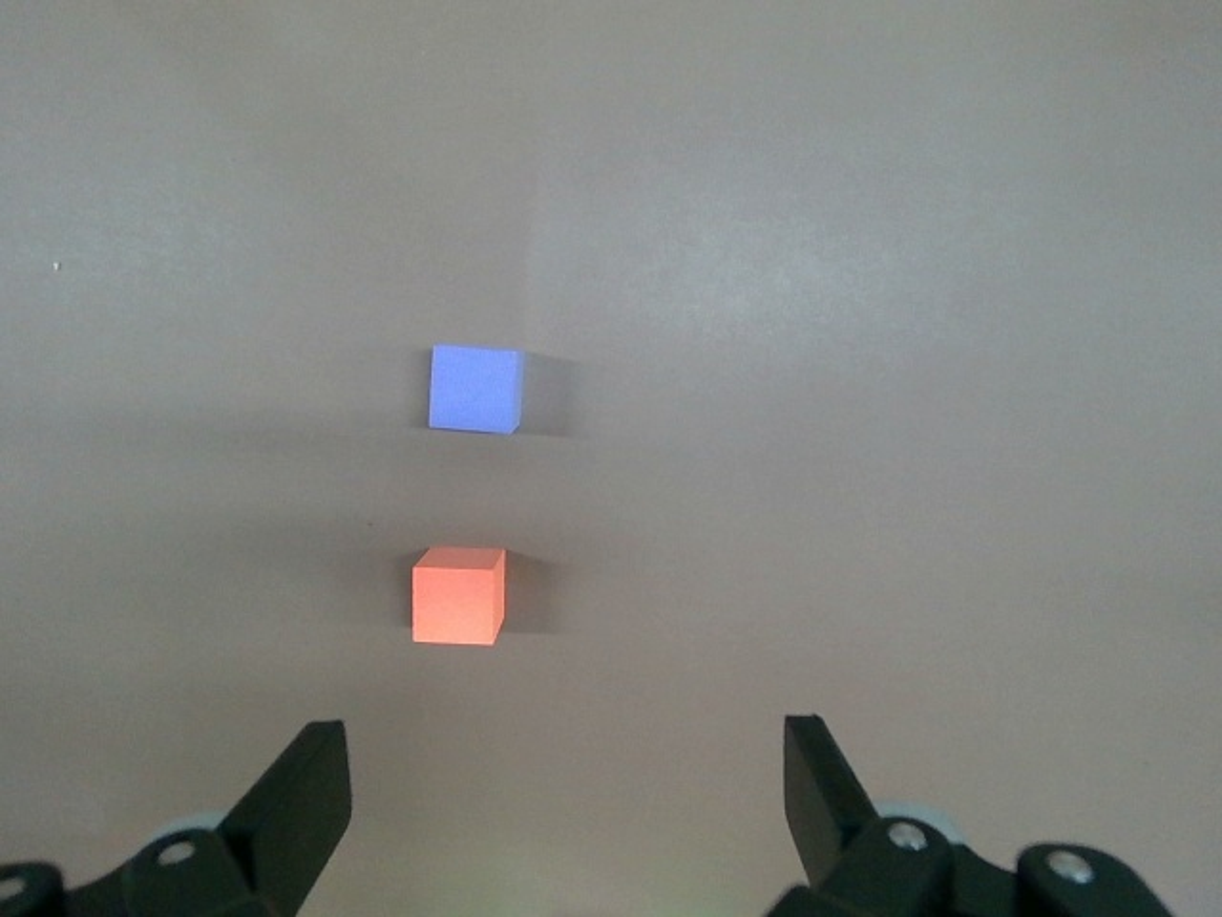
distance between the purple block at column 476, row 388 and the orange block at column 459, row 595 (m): 0.158
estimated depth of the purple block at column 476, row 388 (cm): 52.8
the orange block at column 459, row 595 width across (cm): 7.1
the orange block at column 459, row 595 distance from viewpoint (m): 0.560
